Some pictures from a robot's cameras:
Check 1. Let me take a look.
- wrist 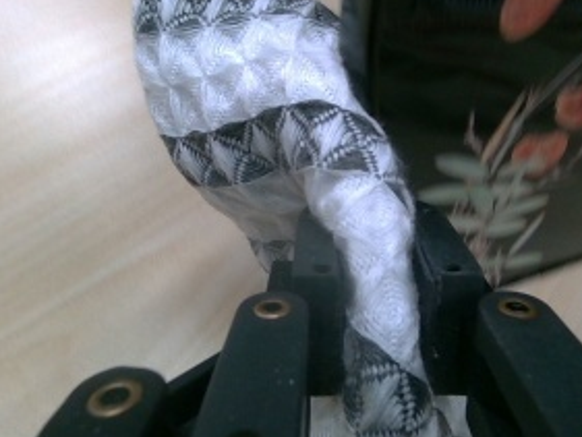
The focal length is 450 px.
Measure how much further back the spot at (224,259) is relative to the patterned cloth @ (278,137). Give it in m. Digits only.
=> 0.089
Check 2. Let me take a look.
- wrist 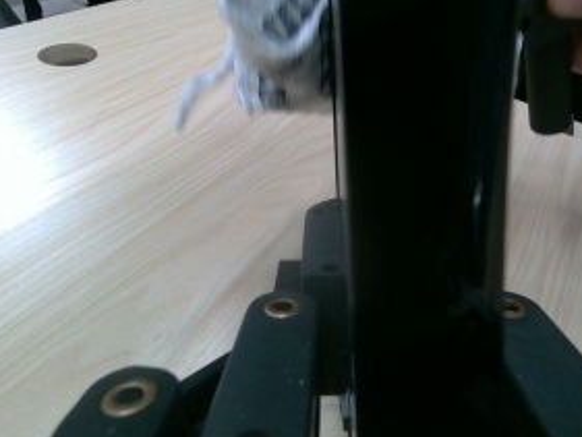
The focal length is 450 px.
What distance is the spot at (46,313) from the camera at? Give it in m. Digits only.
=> 0.233
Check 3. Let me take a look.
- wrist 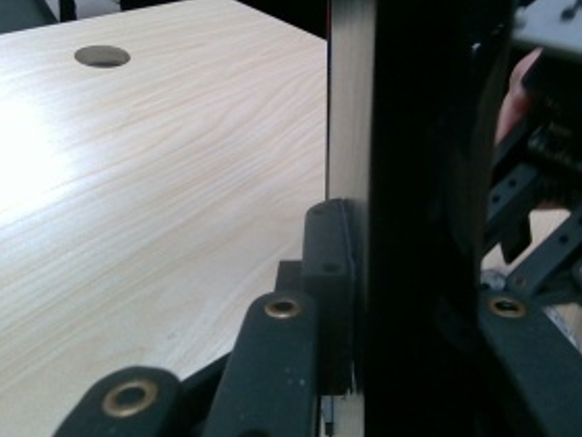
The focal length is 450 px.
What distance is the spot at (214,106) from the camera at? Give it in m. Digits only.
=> 0.416
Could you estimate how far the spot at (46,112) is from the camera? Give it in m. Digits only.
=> 0.369
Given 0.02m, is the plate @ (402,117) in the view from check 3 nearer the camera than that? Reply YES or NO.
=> NO
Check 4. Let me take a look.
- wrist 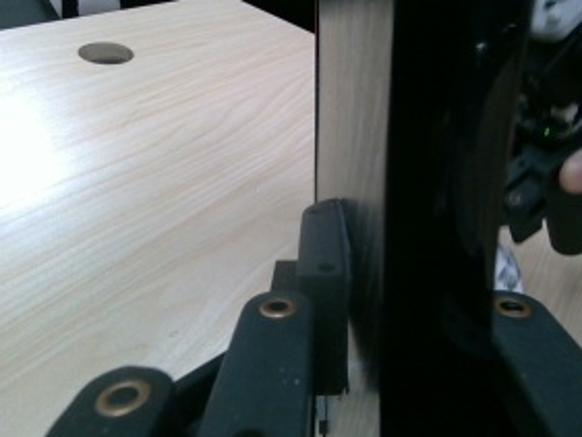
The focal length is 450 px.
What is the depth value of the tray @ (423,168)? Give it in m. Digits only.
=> 0.053
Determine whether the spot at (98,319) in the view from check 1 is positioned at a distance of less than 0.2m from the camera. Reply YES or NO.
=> YES
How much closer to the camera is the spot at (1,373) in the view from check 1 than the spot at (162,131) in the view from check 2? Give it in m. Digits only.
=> 0.211
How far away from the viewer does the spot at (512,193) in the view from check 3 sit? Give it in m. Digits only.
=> 0.179
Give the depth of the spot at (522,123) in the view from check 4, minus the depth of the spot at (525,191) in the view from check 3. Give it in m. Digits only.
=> 0.027
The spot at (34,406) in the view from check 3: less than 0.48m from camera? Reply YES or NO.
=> YES
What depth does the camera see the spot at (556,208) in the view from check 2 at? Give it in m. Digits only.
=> 0.333
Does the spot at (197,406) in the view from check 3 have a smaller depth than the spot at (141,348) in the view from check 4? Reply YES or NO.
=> YES
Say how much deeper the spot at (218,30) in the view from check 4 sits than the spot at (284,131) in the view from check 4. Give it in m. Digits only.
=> 0.139
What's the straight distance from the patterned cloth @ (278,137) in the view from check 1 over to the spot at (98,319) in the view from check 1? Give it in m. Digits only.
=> 0.108
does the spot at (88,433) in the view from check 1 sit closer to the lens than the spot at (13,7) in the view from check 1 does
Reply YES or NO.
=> YES
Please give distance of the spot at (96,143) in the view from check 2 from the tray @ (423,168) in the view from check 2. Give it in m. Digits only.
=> 0.329
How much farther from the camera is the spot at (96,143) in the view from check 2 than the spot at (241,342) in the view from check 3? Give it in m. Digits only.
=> 0.270
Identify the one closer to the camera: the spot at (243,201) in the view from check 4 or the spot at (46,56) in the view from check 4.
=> spot at (243,201) in the view from check 4
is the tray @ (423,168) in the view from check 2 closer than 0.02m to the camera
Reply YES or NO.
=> NO
